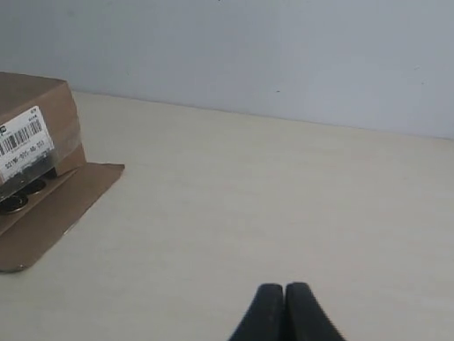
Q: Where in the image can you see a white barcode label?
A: (22, 144)
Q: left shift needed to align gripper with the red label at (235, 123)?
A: red label not visible
